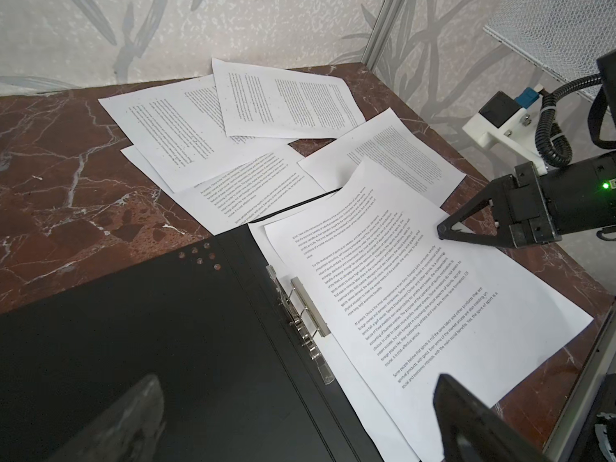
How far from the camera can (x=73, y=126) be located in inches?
14.53

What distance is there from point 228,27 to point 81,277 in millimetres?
472

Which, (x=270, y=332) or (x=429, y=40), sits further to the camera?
(x=429, y=40)

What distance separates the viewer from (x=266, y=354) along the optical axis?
282 millimetres

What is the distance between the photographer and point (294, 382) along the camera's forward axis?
276mm

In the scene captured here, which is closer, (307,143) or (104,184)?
(104,184)

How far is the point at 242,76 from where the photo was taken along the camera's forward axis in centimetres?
54.4

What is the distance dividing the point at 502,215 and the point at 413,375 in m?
0.185

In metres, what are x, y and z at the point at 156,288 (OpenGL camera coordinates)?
(-0.161, -0.056, -0.286)

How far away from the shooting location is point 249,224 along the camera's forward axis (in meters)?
0.362

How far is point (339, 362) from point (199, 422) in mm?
144

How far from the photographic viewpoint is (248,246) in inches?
13.57

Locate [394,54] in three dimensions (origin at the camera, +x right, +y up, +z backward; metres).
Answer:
(0.220, 0.423, -0.723)

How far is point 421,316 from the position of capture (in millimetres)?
358

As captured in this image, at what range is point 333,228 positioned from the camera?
0.400 meters

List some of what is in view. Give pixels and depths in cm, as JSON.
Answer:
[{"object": "metal clip", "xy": [310, 303], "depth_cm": 30.1}]

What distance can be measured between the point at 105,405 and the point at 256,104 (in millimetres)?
462
